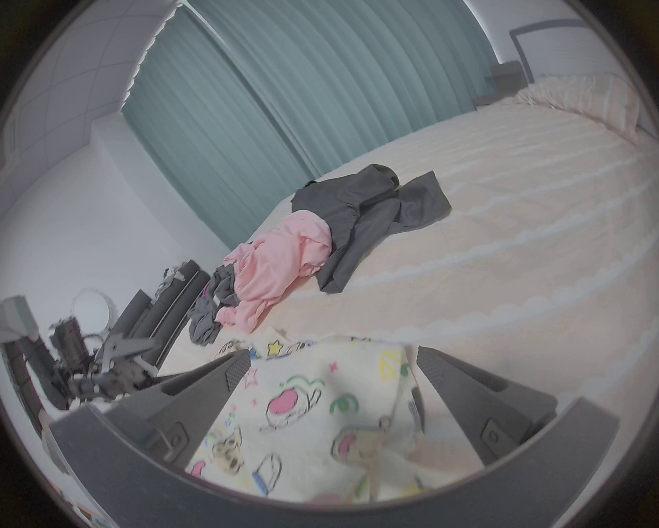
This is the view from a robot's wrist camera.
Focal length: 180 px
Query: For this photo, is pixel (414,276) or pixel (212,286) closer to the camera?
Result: Pixel (414,276).
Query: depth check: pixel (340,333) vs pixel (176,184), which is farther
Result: Pixel (176,184).
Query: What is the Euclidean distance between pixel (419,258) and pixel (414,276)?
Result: Around 27 mm.
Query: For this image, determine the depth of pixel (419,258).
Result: Around 197 mm.
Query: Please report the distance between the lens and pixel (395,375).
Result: Around 107 mm.
